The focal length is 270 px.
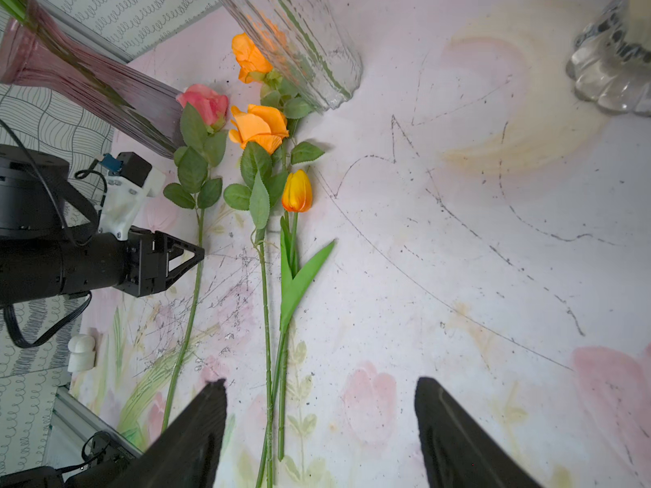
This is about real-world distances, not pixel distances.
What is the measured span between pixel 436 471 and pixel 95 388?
666 mm

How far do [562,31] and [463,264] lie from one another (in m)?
0.196

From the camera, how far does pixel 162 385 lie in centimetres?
41.7

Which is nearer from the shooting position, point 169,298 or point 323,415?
point 323,415

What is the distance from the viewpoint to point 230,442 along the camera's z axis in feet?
1.117

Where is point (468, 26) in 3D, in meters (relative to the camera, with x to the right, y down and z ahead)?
(0.138, -0.196, 0.264)

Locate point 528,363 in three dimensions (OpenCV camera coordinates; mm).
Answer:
(152, 84, 212)

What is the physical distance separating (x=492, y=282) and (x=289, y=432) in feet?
0.823

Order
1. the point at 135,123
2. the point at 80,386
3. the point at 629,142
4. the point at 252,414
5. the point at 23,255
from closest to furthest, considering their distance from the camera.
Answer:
the point at 629,142, the point at 23,255, the point at 252,414, the point at 135,123, the point at 80,386

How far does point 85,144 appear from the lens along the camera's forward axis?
0.614 meters

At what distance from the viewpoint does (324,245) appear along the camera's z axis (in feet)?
1.022

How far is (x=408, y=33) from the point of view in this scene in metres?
0.293

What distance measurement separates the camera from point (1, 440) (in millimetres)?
521

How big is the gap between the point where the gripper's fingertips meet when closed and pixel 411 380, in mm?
184

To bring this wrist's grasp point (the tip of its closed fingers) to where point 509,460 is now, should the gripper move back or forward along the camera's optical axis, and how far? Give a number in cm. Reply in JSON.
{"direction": "back", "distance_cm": 3.0}

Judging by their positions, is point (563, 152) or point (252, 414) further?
point (252, 414)

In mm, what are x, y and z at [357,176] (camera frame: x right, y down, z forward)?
(34, -70, 302)

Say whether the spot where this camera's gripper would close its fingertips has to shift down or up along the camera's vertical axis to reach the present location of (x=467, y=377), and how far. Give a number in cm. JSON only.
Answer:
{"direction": "down", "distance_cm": 5.3}

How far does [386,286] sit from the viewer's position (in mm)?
271

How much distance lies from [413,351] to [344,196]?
0.533ft

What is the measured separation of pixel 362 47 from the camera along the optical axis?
31.9 cm

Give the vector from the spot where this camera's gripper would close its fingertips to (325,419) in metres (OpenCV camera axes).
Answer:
(0.002, 0.119, 0.188)

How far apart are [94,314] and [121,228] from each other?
0.379m

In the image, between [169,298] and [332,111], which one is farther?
[169,298]

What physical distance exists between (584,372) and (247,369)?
320 millimetres

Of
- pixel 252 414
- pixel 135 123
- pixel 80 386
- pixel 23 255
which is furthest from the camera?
pixel 80 386

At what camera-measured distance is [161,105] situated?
0.396m
